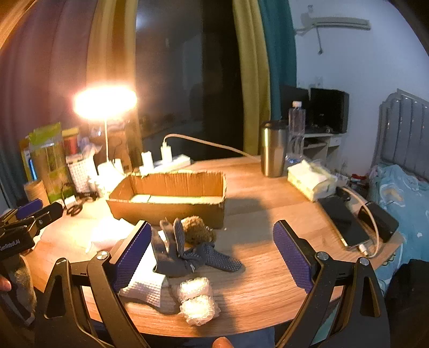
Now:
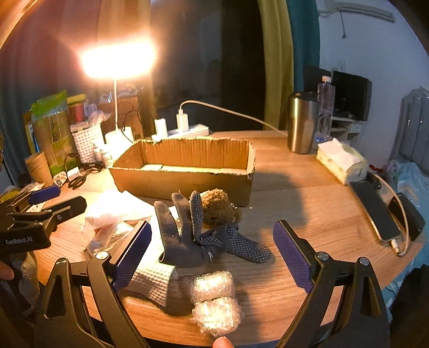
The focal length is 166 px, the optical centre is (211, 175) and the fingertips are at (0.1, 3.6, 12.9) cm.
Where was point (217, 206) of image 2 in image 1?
[195, 229]
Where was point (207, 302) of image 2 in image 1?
[190, 300]
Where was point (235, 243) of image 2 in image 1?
[212, 257]
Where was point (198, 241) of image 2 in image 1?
[182, 256]
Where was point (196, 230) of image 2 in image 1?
[179, 248]
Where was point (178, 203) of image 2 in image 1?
[165, 227]
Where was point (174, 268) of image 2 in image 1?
[165, 277]
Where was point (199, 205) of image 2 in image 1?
[180, 229]
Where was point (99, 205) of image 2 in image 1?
[99, 230]
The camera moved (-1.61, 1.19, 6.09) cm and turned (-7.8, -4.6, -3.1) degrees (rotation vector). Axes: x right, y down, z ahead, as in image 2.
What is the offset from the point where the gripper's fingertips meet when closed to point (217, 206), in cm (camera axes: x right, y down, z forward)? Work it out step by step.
In image 1: (195, 229)
Lens distortion: too large to triangulate
Depth ~ 19.0 cm
Right of the camera ~ 0.7 cm
Down from the camera ~ 3.7 cm
Offset = (right, down, depth) - fingertips = (0.7, 3.7, 19.0) - (0.1, 3.6, 12.9) = (0.6, 0.1, 6.1) cm
Between the fingers? no
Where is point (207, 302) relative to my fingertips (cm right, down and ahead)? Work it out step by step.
In image 1: (190, 300)
Lens distortion: too large to triangulate
Depth ~ 11.6 cm
Right of the camera ~ -0.4 cm
Down from the camera ~ 11.5 cm
Offset = (right, down, depth) - fingertips = (-0.4, 11.5, 11.6) - (0.1, 3.6, 12.9) = (-0.5, 7.9, -1.3) cm
Between the fingers? no
